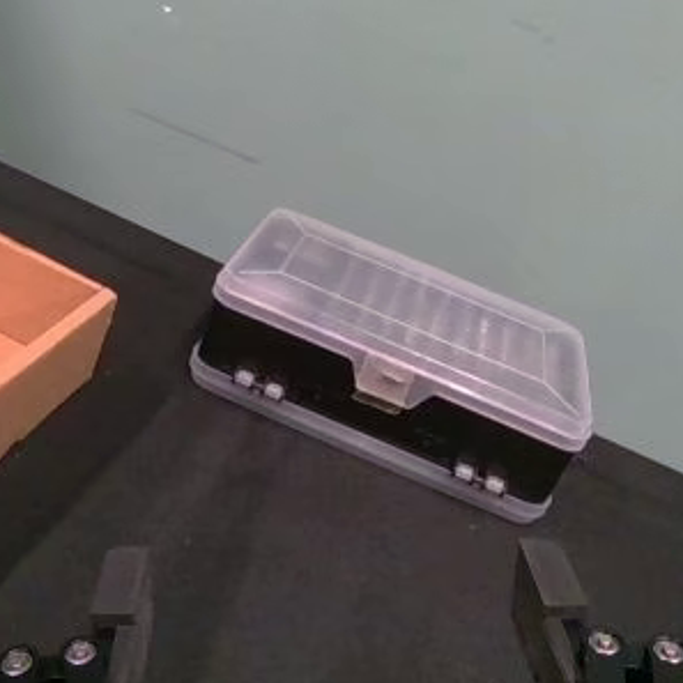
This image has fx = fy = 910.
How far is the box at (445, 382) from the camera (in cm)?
34.4
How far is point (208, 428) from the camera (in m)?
0.35
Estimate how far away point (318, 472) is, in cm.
34.6
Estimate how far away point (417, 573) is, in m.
0.32
